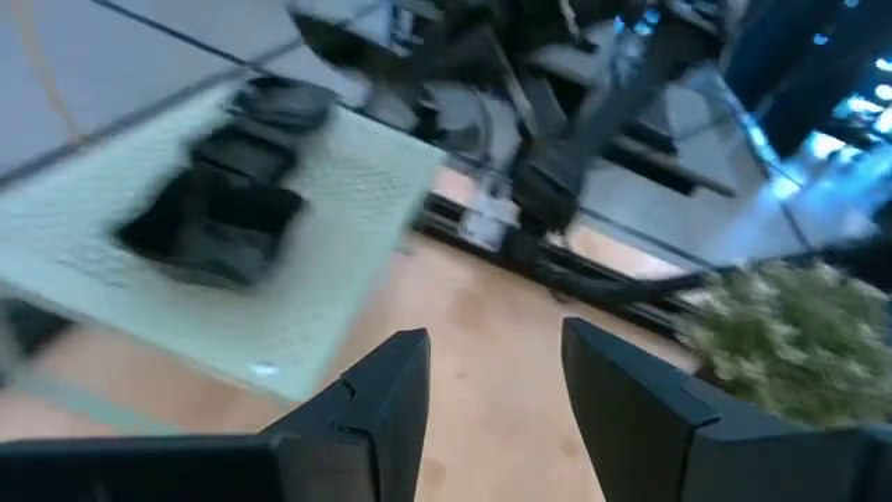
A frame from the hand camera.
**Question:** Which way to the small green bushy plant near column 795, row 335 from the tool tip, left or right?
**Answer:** right

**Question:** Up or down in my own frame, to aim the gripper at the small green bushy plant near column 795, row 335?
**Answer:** down

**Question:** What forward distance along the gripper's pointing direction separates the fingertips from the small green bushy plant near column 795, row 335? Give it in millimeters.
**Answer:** approx. 244 mm

